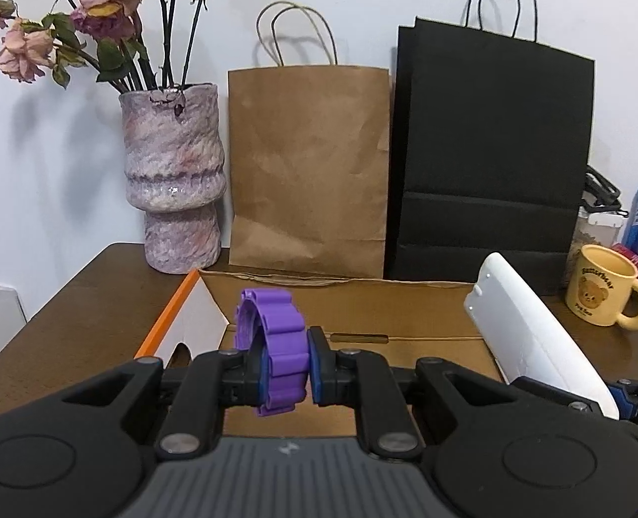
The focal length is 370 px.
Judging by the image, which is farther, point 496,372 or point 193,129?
point 193,129

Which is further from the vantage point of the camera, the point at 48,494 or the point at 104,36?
the point at 104,36

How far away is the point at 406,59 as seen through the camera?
0.376 meters

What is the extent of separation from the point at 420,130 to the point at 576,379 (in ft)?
1.048

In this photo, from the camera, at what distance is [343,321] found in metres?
0.368

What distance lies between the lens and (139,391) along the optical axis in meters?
0.075

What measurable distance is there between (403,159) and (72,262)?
620mm

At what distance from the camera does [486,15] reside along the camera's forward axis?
407 millimetres

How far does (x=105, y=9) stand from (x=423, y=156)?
36.6 centimetres

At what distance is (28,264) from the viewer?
618 millimetres

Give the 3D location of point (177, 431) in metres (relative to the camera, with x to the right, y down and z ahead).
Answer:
(-0.026, 0.033, 0.062)

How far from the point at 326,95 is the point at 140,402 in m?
0.419

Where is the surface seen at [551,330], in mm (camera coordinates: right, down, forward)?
(117, 37, 158)

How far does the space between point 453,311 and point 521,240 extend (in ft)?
0.537

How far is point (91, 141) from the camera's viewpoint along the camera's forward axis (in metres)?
0.504

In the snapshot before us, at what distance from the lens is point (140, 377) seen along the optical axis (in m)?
0.081

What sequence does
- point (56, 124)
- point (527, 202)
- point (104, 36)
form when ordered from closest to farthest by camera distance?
point (104, 36), point (527, 202), point (56, 124)

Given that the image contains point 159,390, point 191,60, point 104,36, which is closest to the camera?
point 159,390

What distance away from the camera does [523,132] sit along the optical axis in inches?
14.81

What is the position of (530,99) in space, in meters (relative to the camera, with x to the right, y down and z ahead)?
(0.254, -0.183, 0.359)

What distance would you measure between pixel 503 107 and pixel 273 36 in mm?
311

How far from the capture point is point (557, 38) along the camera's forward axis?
406mm
